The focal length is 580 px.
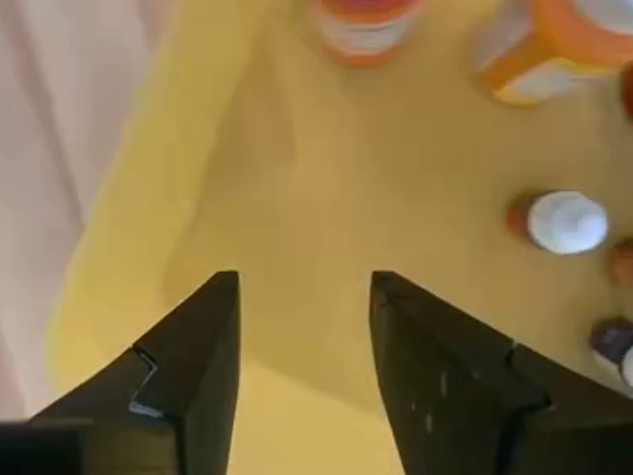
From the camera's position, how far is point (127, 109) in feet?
0.684

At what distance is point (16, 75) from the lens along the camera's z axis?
0.210 meters

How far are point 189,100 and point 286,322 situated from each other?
0.289 ft

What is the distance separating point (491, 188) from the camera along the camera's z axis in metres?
0.205

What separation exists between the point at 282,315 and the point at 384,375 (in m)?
0.108

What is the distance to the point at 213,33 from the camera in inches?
8.03

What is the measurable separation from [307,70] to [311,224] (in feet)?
0.179

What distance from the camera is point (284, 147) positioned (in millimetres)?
207

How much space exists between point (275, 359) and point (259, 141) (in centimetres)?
7.9

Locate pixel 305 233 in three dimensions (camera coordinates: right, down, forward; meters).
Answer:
(-0.004, -0.002, 0.209)

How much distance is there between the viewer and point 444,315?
0.295ft

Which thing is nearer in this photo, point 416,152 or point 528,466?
point 528,466

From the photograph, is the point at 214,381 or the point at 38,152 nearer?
the point at 214,381

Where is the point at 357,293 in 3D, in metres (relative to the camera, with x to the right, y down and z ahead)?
(0.014, 0.020, 0.211)

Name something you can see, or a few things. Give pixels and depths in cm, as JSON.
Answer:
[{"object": "yellow tray", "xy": [282, 225], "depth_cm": 21.0}]

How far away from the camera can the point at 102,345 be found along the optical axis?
218mm

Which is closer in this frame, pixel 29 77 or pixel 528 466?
pixel 528 466

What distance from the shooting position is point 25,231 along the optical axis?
0.707 feet
